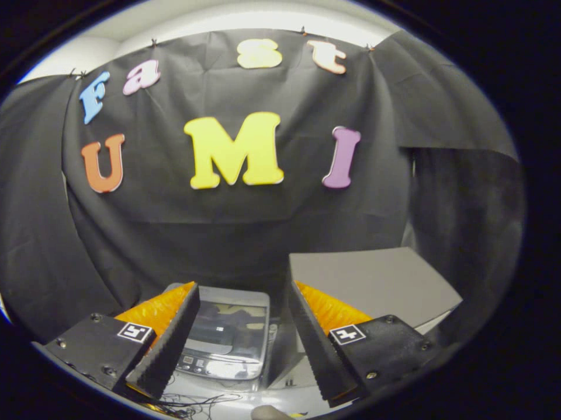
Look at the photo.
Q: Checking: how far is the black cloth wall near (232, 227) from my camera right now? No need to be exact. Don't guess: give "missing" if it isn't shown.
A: 75 centimetres.
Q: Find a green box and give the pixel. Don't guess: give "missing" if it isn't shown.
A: missing
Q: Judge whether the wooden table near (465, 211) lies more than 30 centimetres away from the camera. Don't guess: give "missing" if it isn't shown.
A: missing
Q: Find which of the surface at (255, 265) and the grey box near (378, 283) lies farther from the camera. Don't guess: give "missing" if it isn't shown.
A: The surface at (255, 265).
